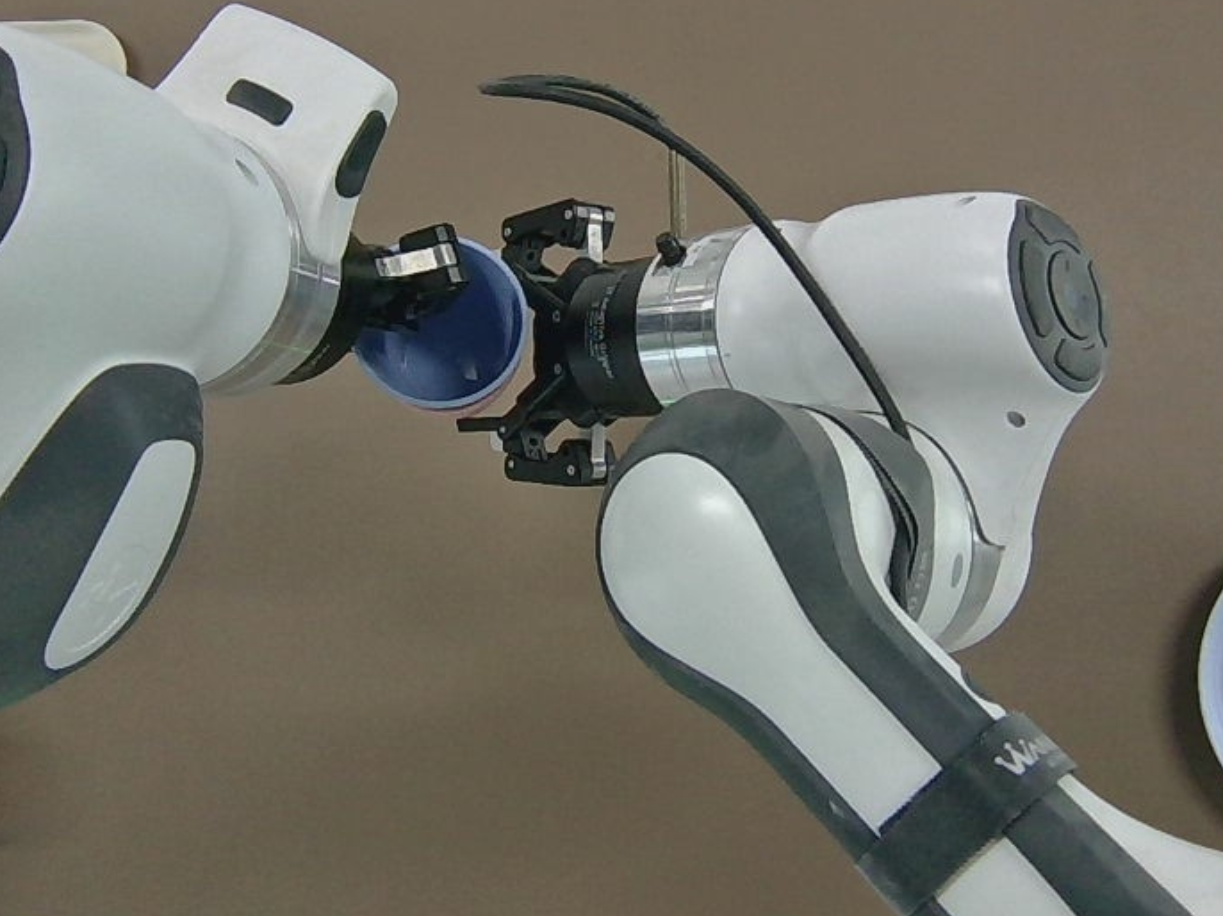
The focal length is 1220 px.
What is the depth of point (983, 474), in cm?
43.4
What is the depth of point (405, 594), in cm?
84.5
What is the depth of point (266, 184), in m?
0.38
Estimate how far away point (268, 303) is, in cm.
37.6
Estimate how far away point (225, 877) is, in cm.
82.1
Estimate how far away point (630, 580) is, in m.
0.39
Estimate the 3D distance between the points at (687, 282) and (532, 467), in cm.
16.1
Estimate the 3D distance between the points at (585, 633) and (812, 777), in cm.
49.0
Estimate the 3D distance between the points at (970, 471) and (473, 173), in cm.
54.0
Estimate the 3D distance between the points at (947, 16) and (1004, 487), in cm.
56.3
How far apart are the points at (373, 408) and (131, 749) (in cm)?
28.2
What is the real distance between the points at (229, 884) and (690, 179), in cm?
58.1
